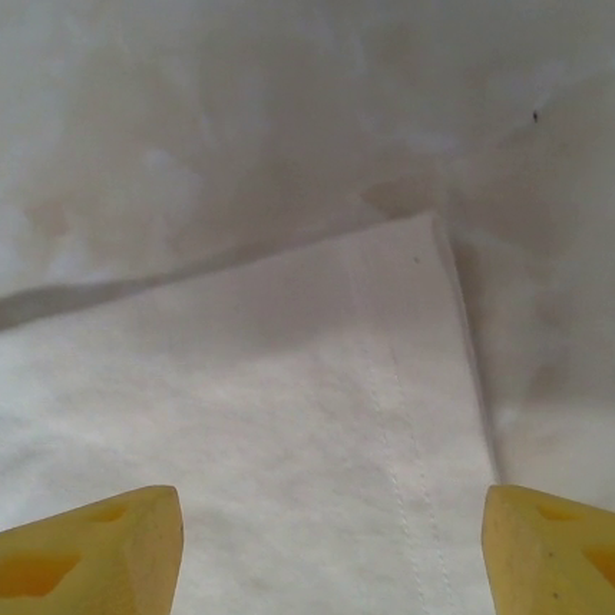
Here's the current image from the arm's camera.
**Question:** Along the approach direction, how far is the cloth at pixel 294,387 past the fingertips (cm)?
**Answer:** 3.2 cm

